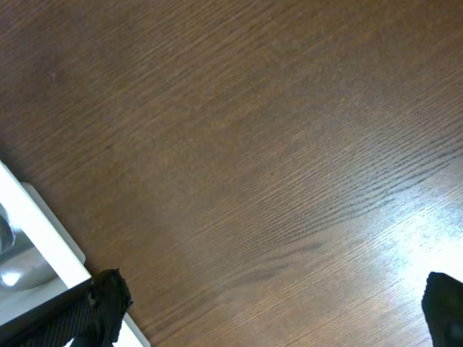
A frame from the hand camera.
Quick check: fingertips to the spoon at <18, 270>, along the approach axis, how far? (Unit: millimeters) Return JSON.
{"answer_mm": 120}

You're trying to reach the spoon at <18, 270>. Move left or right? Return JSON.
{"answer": "left"}

